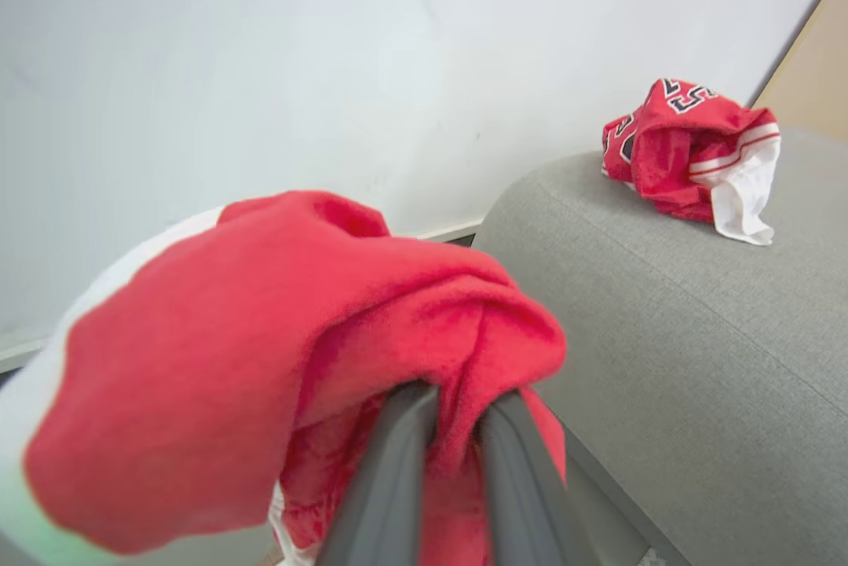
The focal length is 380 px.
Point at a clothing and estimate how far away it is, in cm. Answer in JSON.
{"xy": [691, 148], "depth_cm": 37.7}
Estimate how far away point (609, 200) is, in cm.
41.3
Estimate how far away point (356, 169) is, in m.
0.57
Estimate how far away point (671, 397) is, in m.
0.35
